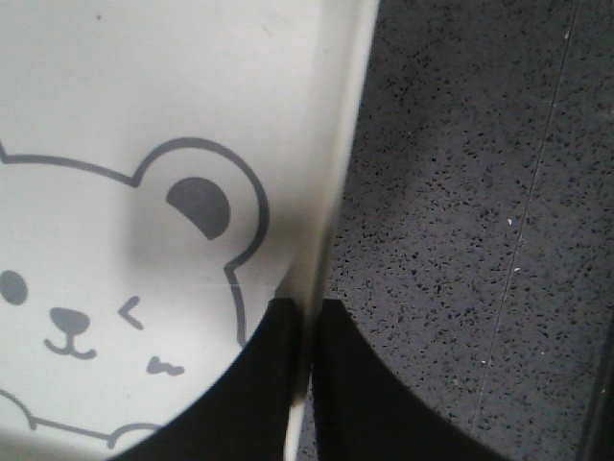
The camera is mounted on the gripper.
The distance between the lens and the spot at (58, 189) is 5in.
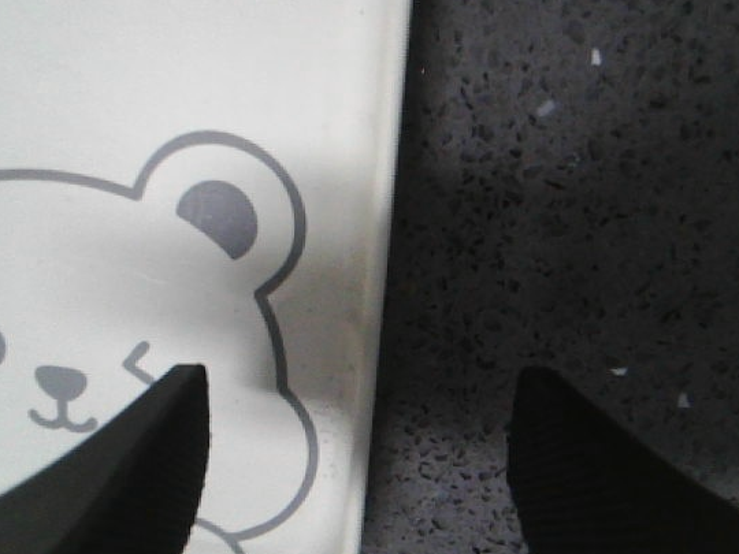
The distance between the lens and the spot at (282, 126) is 5in.
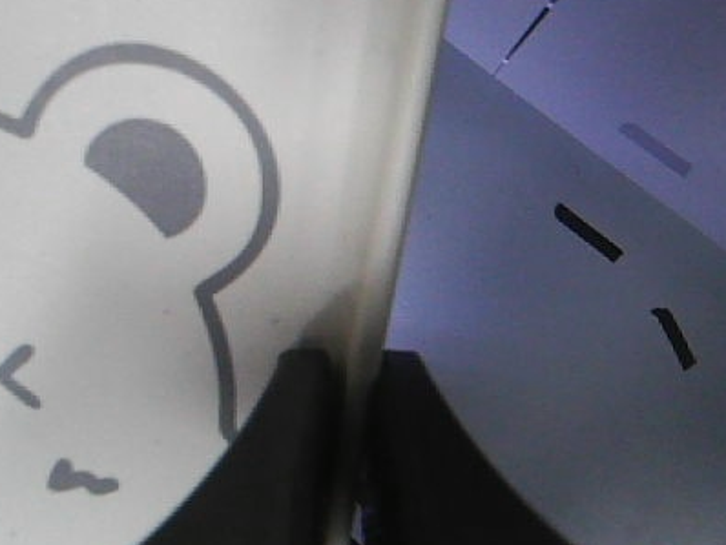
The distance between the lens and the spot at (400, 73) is 4in.
